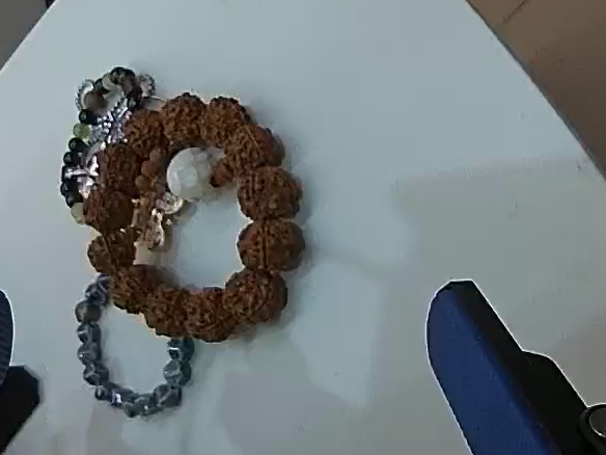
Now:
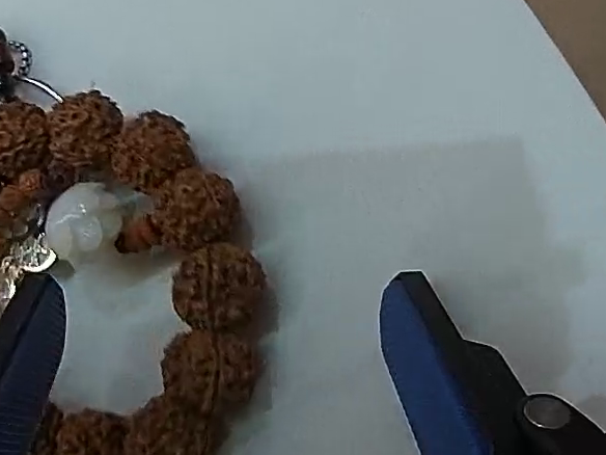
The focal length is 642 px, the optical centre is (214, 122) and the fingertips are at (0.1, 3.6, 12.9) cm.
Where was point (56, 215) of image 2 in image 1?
[171, 172]
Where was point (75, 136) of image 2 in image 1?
[175, 122]
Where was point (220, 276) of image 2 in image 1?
[259, 184]
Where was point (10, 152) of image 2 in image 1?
[141, 140]
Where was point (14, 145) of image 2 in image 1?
[142, 136]
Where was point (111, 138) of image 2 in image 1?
[197, 119]
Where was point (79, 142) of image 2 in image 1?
[178, 125]
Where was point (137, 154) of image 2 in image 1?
[210, 124]
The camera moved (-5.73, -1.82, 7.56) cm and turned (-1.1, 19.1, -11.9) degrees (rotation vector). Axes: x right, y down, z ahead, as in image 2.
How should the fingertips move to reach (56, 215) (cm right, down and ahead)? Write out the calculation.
In image 1: (171, 172)
Lens distortion: small
Without the rotation = (171, 172) rotated by (1.1, -19.1, 11.9) degrees = (-65, 129)
Disparity in x = -65 - 56 = -121 px
Pixels from centre = -65 - 214 = -279 px
Depth = (focal length * move right - pixels from centre * move ahead) / disparity = (642 * (-5.73) - (-279) * 7.56) / (-121) = (-3678.66 - (-2109.24)) / (-121) = -1569.42 / (-121) = 13.0 cm
Right of the camera = (x - centre x) * depth / focal length = (56 - 214) * 13.0 / 642 = -3.2 cm
Down from the camera = (y - centre y) * depth / focal length = (215 - 122) * 13.0 / 642 = 1.9 cm
From the fingertips = (right, down, depth) - fingertips = (-3.2, 1.9, 13.0) - (0.1, 3.6, 12.9) = (-3.3, -1.7, 0.1) cm
Between the fingers? maybe
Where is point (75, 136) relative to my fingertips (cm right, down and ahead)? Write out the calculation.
In image 1: (175, 122)
Lens distortion: small
Without the rotation = (175, 122) rotated by (1.1, -19.1, 11.9) degrees = (-49, 77)
Disparity in x = -49 - 75 = -124 px
Pixels from centre = -49 - 214 = -263 px
Depth = (focal length * move right - pixels from centre * move ahead) / disparity = (642 * (-5.73) - (-263) * 7.56) / (-124) = (-3678.66 - (-1988.28)) / (-124) = -1690.38 / (-124) = 13.6 cm
Right of the camera = (x - centre x) * depth / focal length = (75 - 214) * 13.6 / 642 = -2.9 cm
Down from the camera = (y - centre y) * depth / focal length = (136 - 122) * 13.6 / 642 = 0.3 cm
From the fingertips = (right, down, depth) - fingertips = (-2.9, 0.3, 13.6) - (0.1, 3.6, 12.9) = (-3.0, -3.3, 0.7) cm
Between the fingers? no
